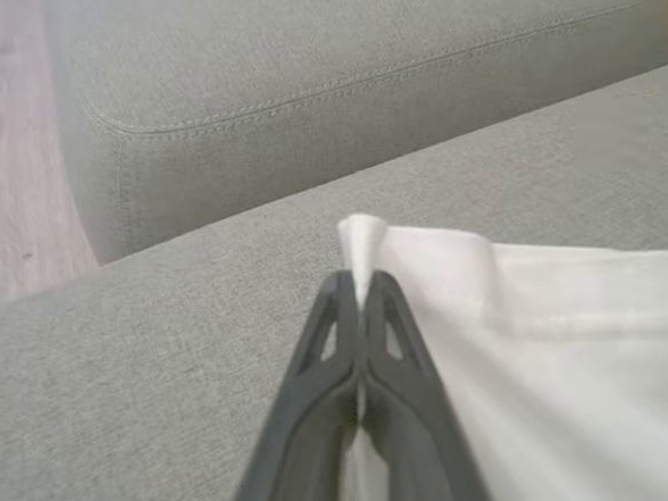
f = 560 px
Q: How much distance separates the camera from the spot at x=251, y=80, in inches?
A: I'd estimate 15.7 in.
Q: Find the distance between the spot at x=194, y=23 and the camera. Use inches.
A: The camera is 17.0 in from the spot at x=194, y=23.
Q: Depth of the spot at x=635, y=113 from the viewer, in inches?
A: 11.8 in from the camera.
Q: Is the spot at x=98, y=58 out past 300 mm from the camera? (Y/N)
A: Y
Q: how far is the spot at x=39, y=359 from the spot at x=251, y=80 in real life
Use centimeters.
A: roughly 24.7 cm
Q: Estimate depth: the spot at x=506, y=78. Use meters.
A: I'd estimate 0.443 m.
